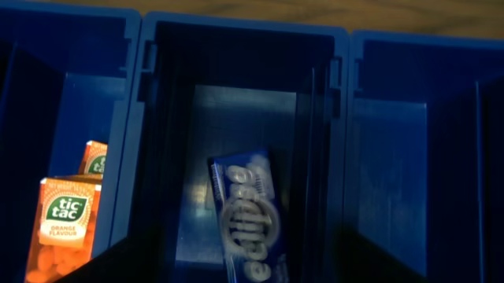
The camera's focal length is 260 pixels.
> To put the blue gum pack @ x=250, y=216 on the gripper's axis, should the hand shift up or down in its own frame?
down
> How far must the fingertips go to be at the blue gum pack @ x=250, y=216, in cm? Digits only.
4.8
